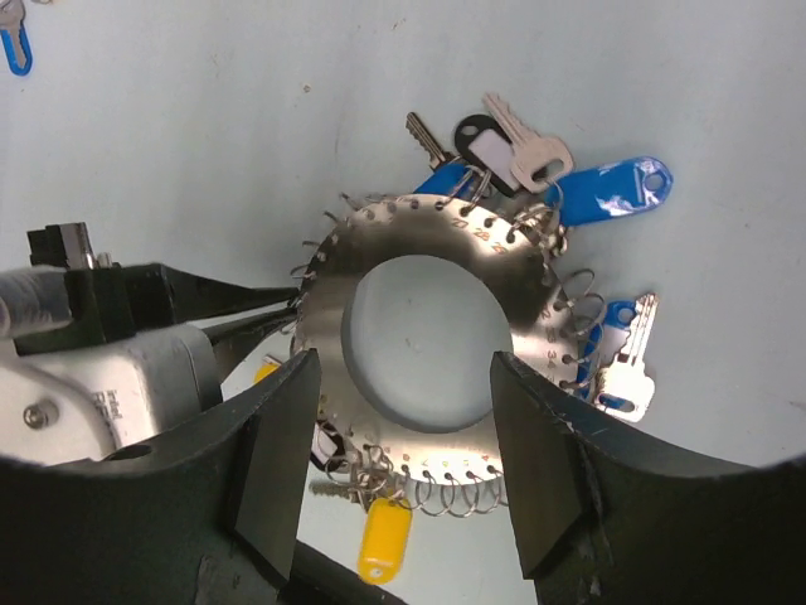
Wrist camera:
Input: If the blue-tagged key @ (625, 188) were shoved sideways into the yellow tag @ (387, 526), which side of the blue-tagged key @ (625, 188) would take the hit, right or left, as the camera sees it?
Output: left
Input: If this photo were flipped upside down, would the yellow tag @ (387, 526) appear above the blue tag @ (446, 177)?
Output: yes
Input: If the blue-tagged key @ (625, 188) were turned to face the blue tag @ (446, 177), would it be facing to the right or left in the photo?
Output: left
